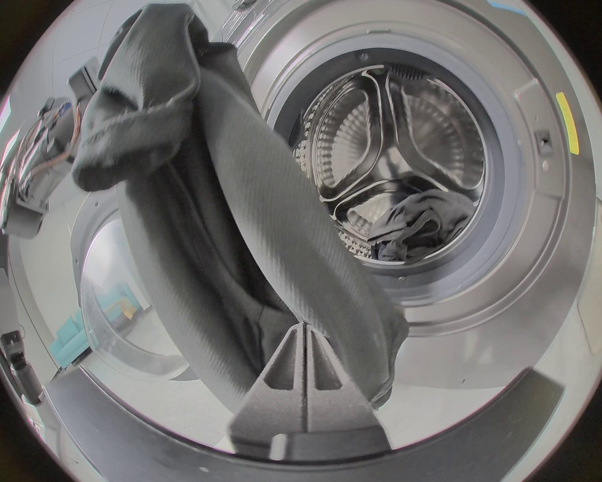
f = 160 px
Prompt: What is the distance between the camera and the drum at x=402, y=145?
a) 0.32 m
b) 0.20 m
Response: a)

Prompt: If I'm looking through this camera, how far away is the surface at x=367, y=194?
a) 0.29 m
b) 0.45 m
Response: b)

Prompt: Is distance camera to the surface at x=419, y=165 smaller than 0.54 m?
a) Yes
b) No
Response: a)

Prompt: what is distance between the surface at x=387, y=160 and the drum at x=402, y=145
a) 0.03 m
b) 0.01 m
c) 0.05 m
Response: c)

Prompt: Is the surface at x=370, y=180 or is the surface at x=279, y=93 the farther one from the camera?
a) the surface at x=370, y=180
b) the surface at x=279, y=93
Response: a)

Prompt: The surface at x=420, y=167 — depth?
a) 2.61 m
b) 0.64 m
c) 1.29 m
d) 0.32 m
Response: d)

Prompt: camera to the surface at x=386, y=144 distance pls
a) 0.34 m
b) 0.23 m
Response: a)

